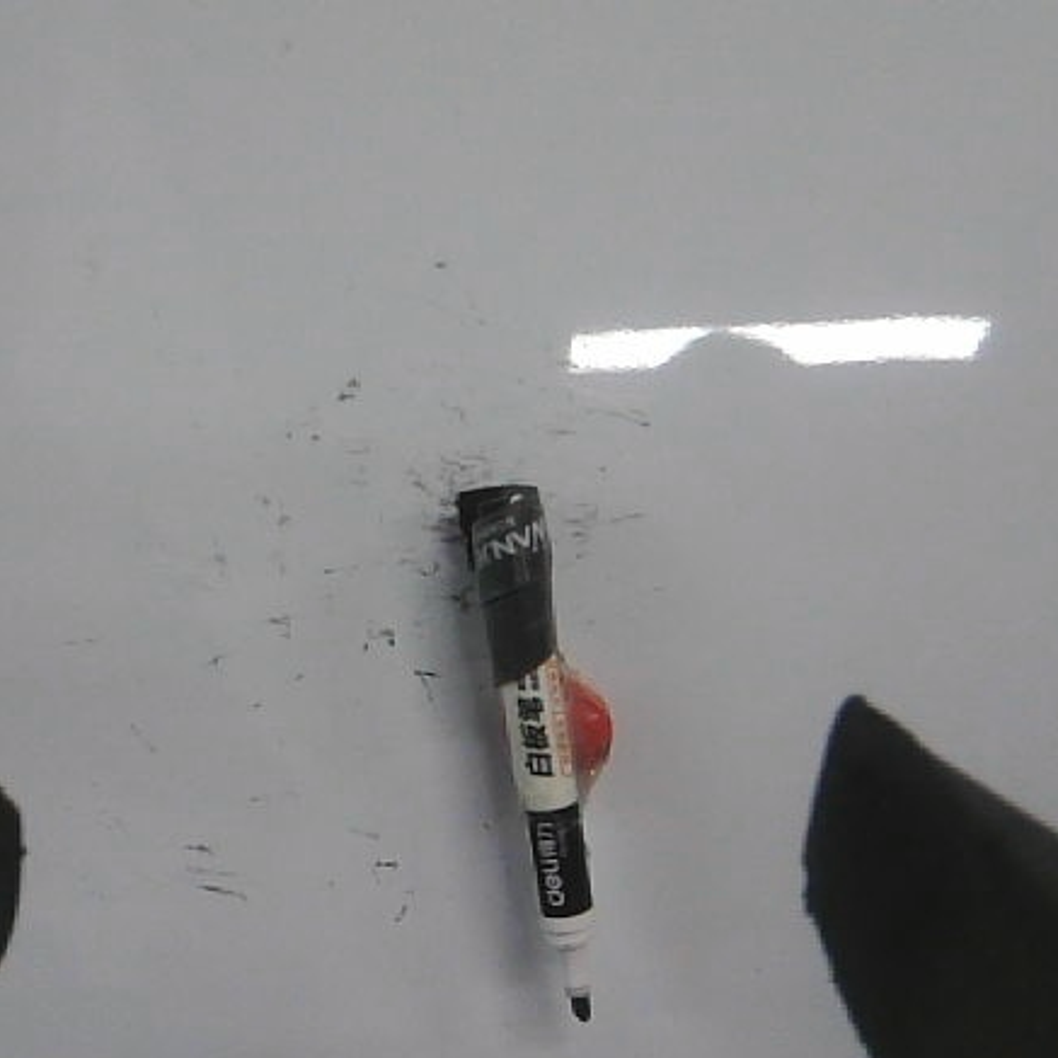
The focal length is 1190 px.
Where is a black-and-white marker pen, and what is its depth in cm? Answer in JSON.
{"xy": [536, 729], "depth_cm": 29.9}
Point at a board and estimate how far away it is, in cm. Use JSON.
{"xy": [85, 291], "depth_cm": 32.0}
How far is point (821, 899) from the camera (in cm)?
11.6
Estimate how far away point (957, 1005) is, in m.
0.092
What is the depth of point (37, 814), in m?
0.332
